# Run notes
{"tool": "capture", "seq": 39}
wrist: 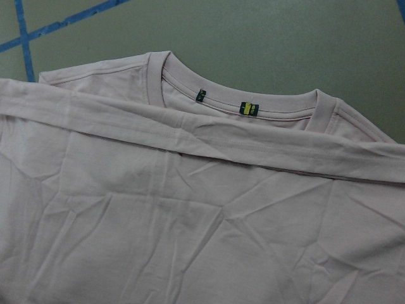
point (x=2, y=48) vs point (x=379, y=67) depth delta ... 0.092 m
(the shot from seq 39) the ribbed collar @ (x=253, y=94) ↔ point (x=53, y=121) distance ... 0.219 m
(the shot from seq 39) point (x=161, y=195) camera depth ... 0.289 m
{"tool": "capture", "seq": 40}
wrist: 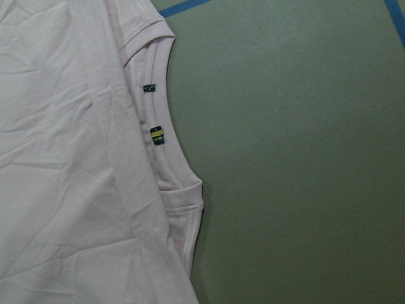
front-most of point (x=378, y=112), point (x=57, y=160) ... point (x=378, y=112)
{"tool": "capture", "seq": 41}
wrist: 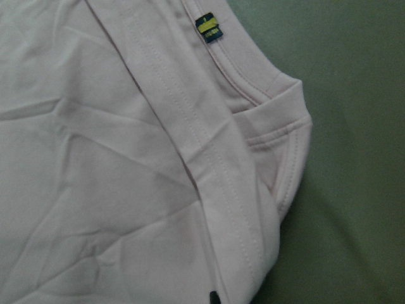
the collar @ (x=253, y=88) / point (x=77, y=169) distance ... 0.118 m
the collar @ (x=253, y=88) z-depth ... 0.176 m
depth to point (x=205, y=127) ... 0.173 m
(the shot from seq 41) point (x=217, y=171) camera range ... 0.170 m
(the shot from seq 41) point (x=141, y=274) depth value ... 0.170 m
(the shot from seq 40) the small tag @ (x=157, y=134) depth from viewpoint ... 0.285 m
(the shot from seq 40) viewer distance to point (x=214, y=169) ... 0.271 m
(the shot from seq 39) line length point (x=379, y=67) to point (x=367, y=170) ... 0.093 m
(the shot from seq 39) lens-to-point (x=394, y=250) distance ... 0.243 m
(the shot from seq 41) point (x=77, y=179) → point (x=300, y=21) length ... 0.167 m
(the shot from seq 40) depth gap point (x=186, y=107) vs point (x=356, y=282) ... 0.052 m
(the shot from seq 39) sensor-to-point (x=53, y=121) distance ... 0.324 m
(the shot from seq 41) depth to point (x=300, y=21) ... 0.180 m
